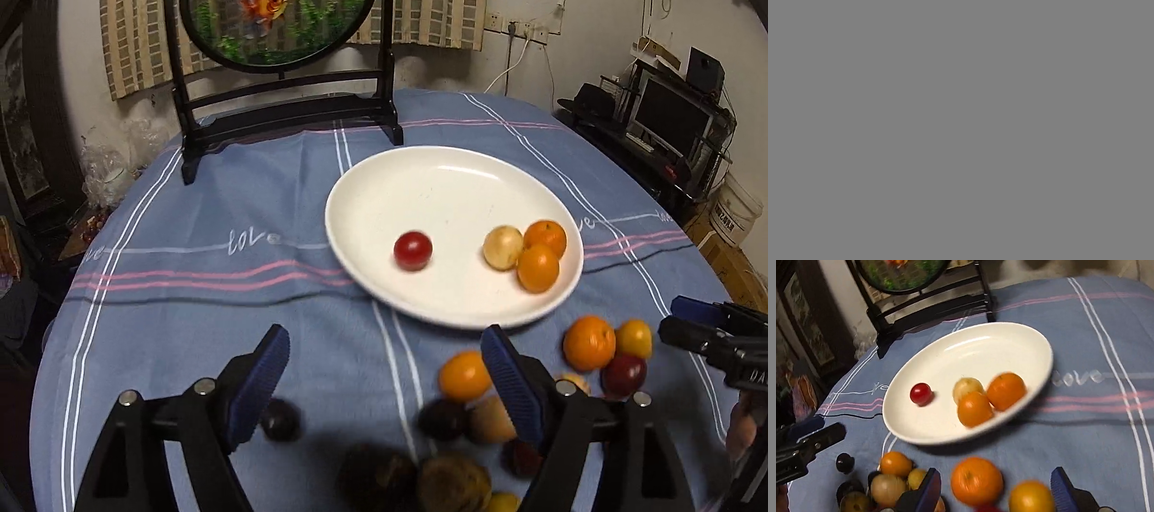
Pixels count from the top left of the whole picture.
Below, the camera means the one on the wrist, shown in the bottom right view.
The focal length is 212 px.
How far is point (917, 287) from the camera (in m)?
0.446
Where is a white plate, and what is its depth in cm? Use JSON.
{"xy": [972, 348], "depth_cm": 35.4}
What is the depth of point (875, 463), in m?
0.255
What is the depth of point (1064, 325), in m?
0.335
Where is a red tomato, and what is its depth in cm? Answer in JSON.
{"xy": [920, 394], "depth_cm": 28.2}
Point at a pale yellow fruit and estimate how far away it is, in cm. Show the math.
Pixel: (967, 386)
Opposite edges: (952, 393), (980, 382)
Apparent size = √((980 − 952)² + (393 − 382)²) = 30 px
Actual size ≈ 3.5 cm
Distance from the camera = focal length × actual size ÷ apparent size = 212 × 3.5 ÷ 30 = 24.7 cm
